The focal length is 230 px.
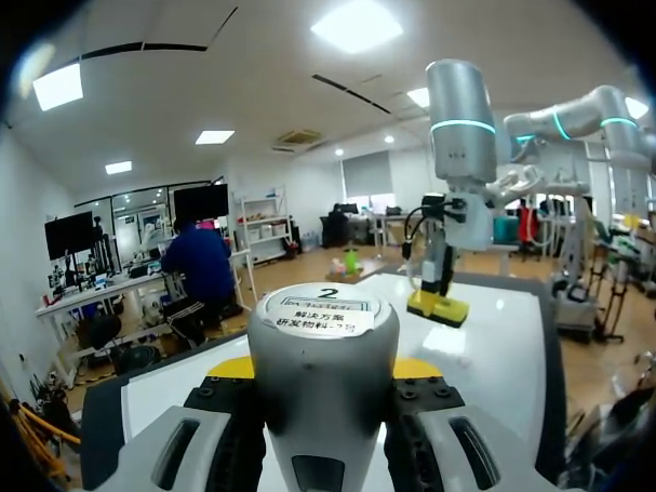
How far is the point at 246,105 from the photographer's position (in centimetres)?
255.3

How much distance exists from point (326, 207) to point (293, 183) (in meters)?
1.193

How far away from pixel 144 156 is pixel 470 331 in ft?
16.249

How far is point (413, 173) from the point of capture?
5.043 meters

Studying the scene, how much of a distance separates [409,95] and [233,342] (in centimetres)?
345.6

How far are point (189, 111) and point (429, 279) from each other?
10.965ft

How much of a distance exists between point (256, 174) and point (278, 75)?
10.625 ft

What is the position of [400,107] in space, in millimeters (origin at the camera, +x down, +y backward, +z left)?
(-2243, -3066, -1150)

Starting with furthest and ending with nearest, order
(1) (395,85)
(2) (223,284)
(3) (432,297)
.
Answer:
1. (1) (395,85)
2. (2) (223,284)
3. (3) (432,297)

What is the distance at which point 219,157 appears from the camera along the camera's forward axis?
447.9 cm

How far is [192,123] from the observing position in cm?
262.4

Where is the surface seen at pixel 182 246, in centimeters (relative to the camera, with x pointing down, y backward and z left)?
(-1.4, -143.6, 106.9)

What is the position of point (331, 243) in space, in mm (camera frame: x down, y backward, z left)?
(-57, -6122, -87)

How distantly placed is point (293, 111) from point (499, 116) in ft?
11.286

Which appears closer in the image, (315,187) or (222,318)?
(222,318)

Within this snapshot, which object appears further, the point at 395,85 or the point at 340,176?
the point at 340,176

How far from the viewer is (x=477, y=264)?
9.985 ft

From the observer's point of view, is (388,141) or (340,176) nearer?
(388,141)

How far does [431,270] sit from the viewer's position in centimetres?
30.7

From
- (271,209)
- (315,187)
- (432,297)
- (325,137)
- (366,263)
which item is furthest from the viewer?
(315,187)

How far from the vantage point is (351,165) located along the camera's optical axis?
597.5 cm

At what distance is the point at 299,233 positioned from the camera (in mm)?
5806

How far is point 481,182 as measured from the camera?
0.247m
